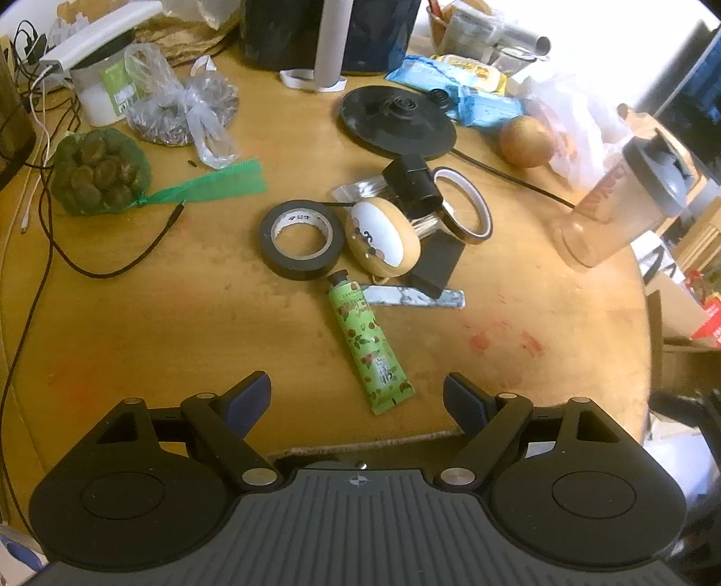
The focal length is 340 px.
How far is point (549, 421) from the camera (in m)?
0.081
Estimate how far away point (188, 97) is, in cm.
29.3
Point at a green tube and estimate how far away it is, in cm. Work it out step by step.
Pixel: (367, 343)
Edge pixels: (330, 275), (395, 405)
Span in the image = √((395 - 330)² + (405 - 275)²) = 145 px
True span ≈ 11.1 cm
Distance = focal length × true span / span in the image = 340 × 11.1 / 145 = 26.0 cm
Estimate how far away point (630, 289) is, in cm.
37.1
